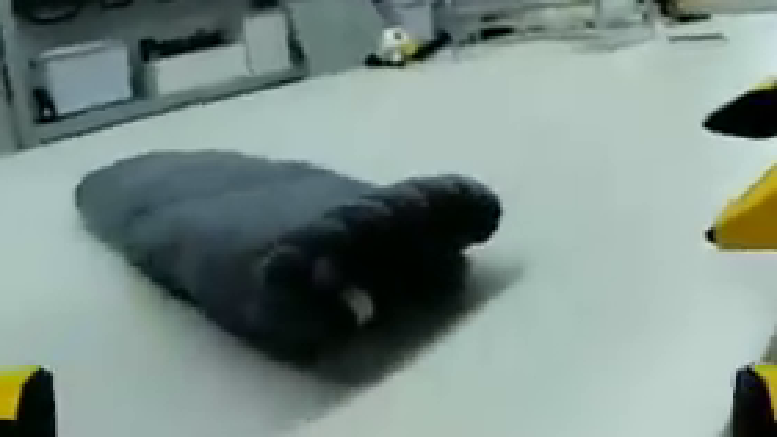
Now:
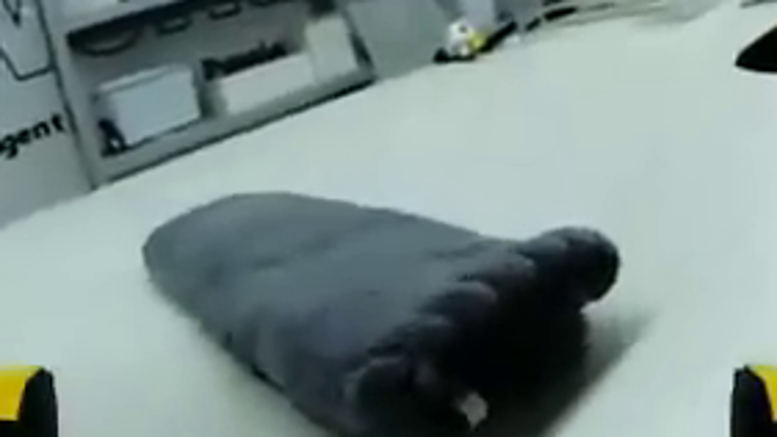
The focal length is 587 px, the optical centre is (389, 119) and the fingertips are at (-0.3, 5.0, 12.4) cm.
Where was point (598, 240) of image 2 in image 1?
[485, 192]
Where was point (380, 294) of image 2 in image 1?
[288, 212]
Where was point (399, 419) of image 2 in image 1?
[296, 307]
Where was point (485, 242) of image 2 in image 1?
[387, 187]
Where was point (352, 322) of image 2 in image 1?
[262, 228]
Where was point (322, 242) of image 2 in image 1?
[241, 184]
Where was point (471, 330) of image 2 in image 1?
[366, 236]
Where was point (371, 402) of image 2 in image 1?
[274, 288]
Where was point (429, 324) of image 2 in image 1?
[329, 228]
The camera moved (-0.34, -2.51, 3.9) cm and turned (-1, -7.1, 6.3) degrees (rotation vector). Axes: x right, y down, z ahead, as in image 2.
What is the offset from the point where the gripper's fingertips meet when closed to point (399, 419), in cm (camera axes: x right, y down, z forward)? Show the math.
Match in image 1: (296, 307)
Lens distortion: too large to triangulate
Estimated depth ≈ 15.3 cm
Right of the camera ≈ 0.3 cm
Down from the camera ≈ 8.6 cm
Offset = (right, down, depth) − fingertips = (0.3, 8.6, 15.3) − (-0.3, 5.0, 12.4) = (0.6, 3.6, 2.9) cm
Would closing now pinch that exact spot? no
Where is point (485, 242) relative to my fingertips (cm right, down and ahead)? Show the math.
Match in image 1: (387, 187)
Lens distortion: small
With the camera's turn undone = (387, 187) rotated by (1, 7.1, -6.3) degrees = (467, 173)
Shift in y = 173 − 242 = -69 px
Pixels from centre = 173 − 119 = 54 px
Depth = (focal length × move down − pixels from centre × move ahead) / shift = (587 × (-2.51) − 54 × 3.9) / (-69) = (-1473.37 − 210.6) / (-69) = -1683.97 / (-69) = 24.4 cm
Right of the camera = (x − centre x) × depth / focal length = (485 − 389) × 24.4 / 587 = 4.0 cm
Down from the camera = (y − centre y) × depth / focal length = (242 − 119) × 24.4 / 587 = 5.1 cm
Offset = (right, down, depth) − fingertips = (4.0, 5.1, 24.4) − (-0.3, 5.0, 12.4) = (4.3, 0.1, 12.0) cm
Would closing now pinch that exact spot? no
